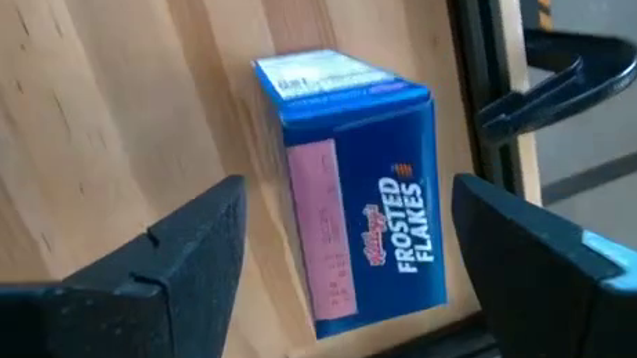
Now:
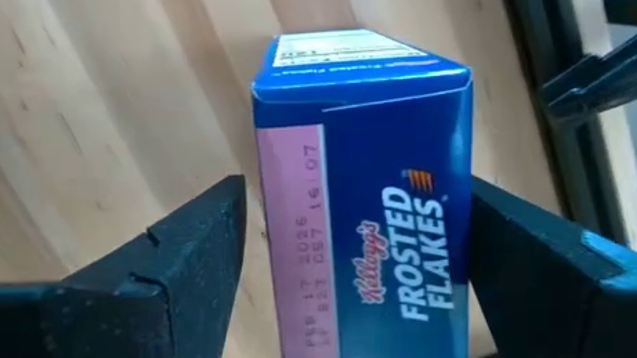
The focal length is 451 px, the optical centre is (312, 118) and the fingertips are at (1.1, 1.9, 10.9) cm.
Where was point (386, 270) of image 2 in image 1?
[385, 238]
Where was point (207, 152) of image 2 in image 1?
[193, 143]
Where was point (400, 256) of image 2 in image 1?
[394, 227]
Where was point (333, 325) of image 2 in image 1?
[351, 285]
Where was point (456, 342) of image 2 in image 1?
[436, 284]
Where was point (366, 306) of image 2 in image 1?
[373, 267]
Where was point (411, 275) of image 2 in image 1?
[402, 240]
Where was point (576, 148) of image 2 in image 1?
[498, 160]
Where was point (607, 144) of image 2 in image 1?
[521, 158]
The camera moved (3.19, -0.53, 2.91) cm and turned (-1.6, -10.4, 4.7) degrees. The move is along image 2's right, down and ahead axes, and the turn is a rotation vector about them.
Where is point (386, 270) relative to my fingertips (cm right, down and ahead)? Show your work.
Match in image 1: (385, 238)
Lens distortion: small
Corrected for the turn = (385, 238) rotated by (1.6, 10.4, -4.7) degrees = (481, 220)
Disparity in x = 481 - 386 = 95 px
Pixels from centre = 481 - 312 = 169 px
Depth = (focal length · move right - pixels from centre · move ahead) / disparity = (451 · 3.19 - 169 · 2.91) / 95 = (1438.69 - 491.79) / 95 = 946.9 / 95 = 10.0 cm
Right of the camera = (x - centre x) · depth / focal length = (386 - 312) · 10.0 / 451 = 1.6 cm
Down from the camera = (y - centre y) · depth / focal length = (270 - 118) · 10.0 / 451 = 3.4 cm
Offset = (right, down, depth) - fingertips = (1.6, 3.4, 10.0) - (1.1, 1.9, 10.9) = (0.5, 1.5, -0.9) cm
Between the fingers? maybe
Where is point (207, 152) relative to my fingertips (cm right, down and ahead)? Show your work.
Match in image 1: (193, 143)
Lens distortion: small
Corrected for the turn = (193, 143) rotated by (1.6, 10.4, -4.7) degrees = (279, 136)
Disparity in x = 279 - 207 = 72 px
Pixels from centre = 279 - 312 = -33 px
Depth = (focal length · move right - pixels from centre · move ahead) / disparity = (451 · 3.19 - (-33) · 2.91) / 72 = (1438.69 - (-96.03)) / 72 = 1534.72 / 72 = 21.3 cm
Right of the camera = (x - centre x) · depth / focal length = (207 - 312) · 21.3 / 451 = -5.0 cm
Down from the camera = (y - centre y) · depth / focal length = (152 - 118) · 21.3 / 451 = 1.6 cm
Offset = (right, down, depth) - fingertips = (-5.0, 1.6, 21.3) - (1.1, 1.9, 10.9) = (-6.1, -0.3, 10.4) cm
Between the fingers? no
